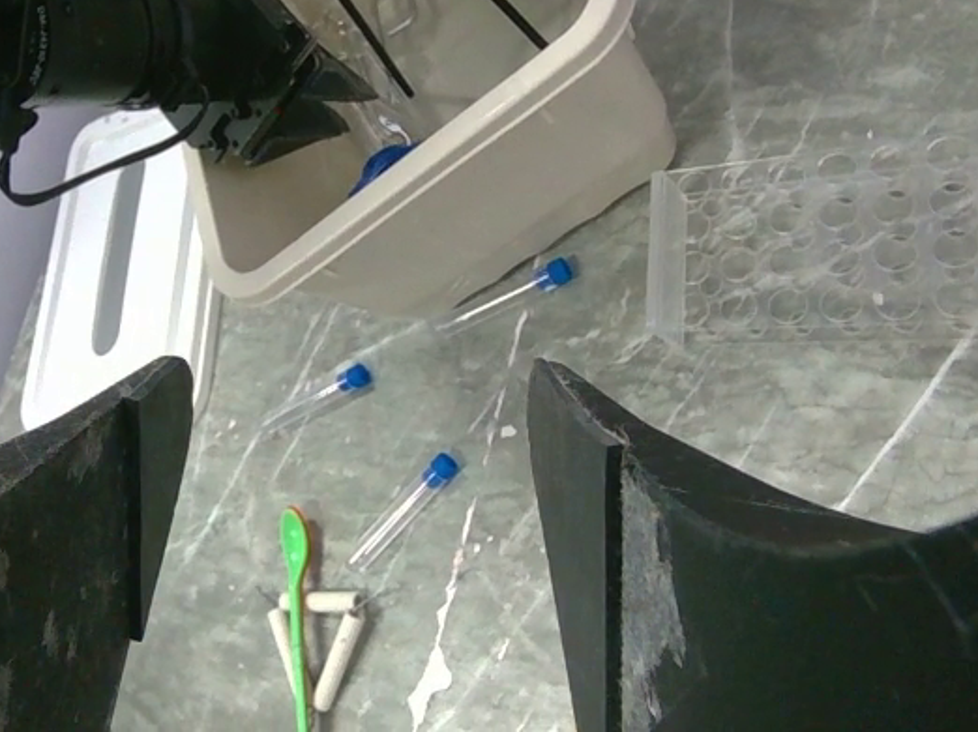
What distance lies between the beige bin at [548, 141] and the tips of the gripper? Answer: Roughly 8.2 inches.
